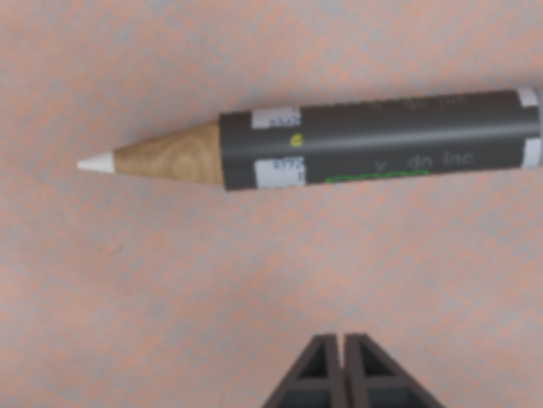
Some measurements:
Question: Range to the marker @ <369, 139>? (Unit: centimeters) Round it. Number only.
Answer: 19

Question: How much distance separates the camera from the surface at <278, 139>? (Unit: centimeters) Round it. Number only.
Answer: 19

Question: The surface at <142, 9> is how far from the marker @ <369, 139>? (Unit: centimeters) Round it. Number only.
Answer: 5

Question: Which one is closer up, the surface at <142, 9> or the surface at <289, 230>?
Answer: surface at <142, 9>

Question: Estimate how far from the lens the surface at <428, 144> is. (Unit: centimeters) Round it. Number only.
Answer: 19

